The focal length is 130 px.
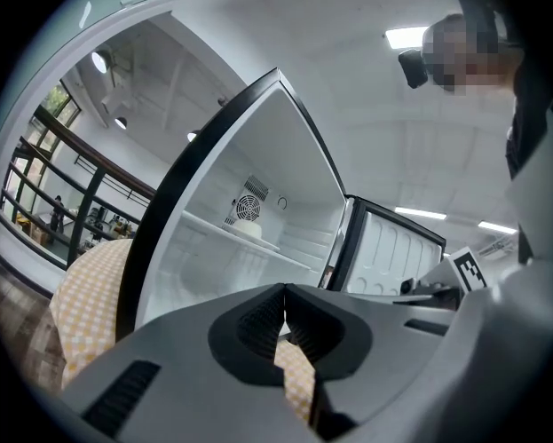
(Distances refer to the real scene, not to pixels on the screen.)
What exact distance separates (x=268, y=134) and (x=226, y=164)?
0.454ft

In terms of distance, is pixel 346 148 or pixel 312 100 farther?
pixel 346 148

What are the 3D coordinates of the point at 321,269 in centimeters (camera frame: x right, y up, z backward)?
(12.9, -13.7, -36.0)

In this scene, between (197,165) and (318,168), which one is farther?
(318,168)

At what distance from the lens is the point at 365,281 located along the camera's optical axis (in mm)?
319

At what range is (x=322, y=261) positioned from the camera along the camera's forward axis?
368mm

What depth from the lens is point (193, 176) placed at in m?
0.113

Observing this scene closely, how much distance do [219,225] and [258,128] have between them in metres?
0.255

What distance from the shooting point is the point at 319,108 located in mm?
1818

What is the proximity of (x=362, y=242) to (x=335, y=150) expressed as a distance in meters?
2.740

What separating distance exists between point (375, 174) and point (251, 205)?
11.913 ft

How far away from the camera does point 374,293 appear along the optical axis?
0.305 meters

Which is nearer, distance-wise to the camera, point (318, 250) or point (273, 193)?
point (318, 250)

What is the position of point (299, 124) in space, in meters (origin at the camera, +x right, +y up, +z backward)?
(0.043, 0.182, -0.217)

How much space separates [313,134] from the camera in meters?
0.232

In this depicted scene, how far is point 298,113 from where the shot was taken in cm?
19.6

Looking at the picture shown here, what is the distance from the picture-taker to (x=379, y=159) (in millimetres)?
2364

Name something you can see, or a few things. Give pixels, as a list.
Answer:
- plate (264,243)
